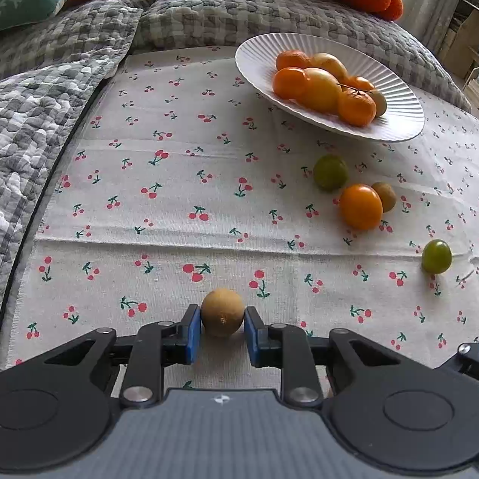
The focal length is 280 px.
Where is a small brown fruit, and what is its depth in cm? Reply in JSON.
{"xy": [222, 317], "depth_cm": 13.8}
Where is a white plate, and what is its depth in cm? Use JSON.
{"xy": [396, 114], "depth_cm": 23.1}
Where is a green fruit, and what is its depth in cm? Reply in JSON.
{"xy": [330, 171], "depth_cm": 20.0}
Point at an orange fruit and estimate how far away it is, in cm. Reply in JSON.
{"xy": [360, 207], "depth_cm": 18.2}
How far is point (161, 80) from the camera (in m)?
0.274
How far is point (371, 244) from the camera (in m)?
0.194
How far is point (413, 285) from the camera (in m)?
0.180
